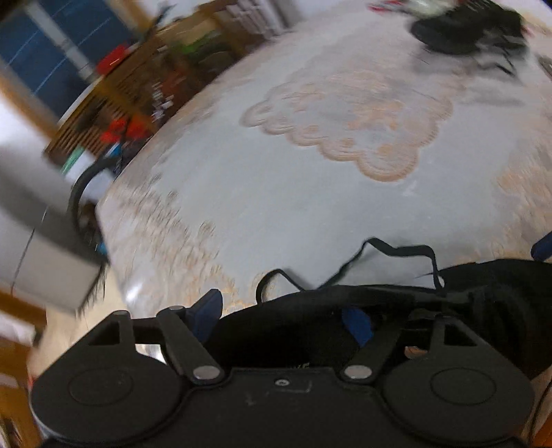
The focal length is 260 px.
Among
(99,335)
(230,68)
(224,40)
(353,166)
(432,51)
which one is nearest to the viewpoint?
(99,335)

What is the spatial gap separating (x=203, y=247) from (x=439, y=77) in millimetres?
426

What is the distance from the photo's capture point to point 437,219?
0.208 m

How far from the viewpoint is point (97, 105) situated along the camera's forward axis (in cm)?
100.5

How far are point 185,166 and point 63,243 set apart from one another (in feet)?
5.527

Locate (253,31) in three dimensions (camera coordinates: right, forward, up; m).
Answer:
(-0.152, 1.002, 1.050)

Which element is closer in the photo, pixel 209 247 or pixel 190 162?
pixel 209 247

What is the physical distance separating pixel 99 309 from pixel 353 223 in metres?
1.958

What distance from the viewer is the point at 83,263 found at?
147.5cm

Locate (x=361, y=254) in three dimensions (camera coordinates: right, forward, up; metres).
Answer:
(0.071, 0.225, -0.016)

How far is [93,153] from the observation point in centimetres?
148.1

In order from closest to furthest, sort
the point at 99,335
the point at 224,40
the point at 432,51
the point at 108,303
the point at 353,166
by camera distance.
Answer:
1. the point at 99,335
2. the point at 353,166
3. the point at 432,51
4. the point at 224,40
5. the point at 108,303

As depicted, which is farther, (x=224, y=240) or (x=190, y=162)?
(x=190, y=162)

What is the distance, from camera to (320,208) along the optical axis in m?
0.263

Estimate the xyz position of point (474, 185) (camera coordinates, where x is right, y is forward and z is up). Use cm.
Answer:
(19.5, 20.5, 5.2)

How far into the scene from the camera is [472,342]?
0.063 metres

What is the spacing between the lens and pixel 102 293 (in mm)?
1541

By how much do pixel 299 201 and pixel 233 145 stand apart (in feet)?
0.553

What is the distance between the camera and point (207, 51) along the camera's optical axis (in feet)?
4.280

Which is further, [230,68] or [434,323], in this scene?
[230,68]

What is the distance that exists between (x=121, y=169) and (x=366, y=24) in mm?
1317

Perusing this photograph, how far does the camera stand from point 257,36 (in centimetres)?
103.3

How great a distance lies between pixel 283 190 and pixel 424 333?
0.238m
